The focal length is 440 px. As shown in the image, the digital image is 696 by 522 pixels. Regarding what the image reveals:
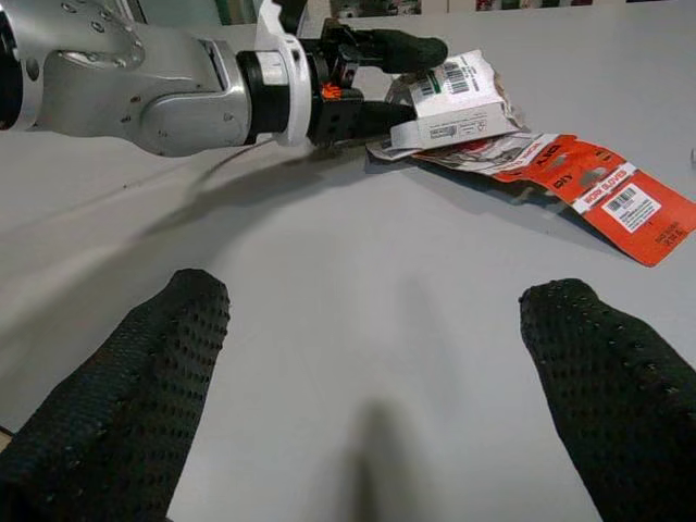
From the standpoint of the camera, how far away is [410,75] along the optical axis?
30.1cm

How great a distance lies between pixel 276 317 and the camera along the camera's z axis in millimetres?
204

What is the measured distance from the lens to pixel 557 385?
8.5 centimetres

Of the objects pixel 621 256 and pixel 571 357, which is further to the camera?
pixel 621 256

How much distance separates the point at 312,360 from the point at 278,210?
125 millimetres

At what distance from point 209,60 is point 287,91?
0.04 metres

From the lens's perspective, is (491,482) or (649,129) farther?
(649,129)

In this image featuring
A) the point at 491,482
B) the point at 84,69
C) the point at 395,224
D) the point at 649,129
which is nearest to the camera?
the point at 491,482

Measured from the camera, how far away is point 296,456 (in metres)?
0.15

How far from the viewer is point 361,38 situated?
0.872 ft

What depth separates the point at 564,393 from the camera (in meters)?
0.08

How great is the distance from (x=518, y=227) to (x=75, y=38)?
0.738 ft

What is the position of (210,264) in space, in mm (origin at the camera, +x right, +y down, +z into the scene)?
(-75, 5, 242)

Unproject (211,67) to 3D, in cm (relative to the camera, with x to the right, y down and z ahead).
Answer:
(-7.2, -10.0, 23.4)

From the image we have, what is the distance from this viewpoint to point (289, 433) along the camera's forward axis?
0.16m

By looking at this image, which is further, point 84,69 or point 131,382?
point 84,69

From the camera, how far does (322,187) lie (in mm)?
295

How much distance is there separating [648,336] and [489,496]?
0.286 ft

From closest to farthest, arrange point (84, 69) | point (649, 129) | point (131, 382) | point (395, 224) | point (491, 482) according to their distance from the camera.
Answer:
point (131, 382) < point (491, 482) < point (84, 69) < point (395, 224) < point (649, 129)

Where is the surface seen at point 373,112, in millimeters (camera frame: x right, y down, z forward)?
(18, -94, 288)

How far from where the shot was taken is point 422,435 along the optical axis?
15.1cm

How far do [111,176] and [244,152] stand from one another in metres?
0.11

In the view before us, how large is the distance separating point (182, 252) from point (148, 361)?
20.1 centimetres
